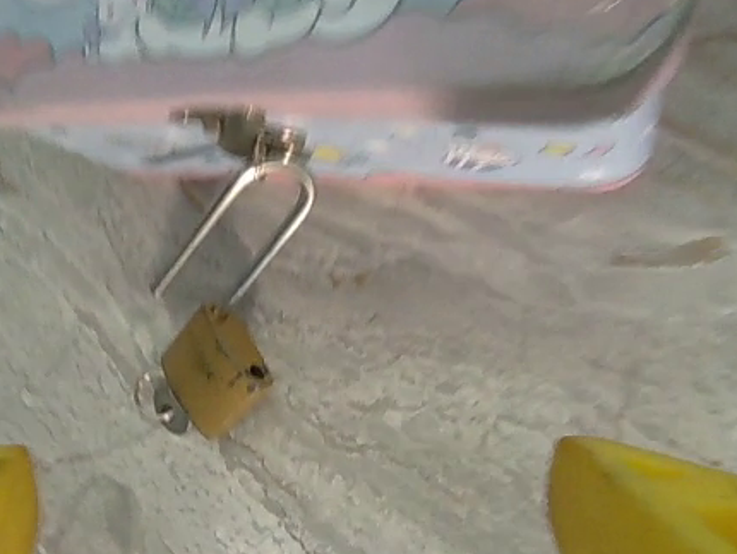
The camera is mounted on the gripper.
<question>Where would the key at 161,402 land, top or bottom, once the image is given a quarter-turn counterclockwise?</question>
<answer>Bottom.</answer>
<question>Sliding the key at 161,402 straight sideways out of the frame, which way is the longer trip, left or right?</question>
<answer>Right.</answer>
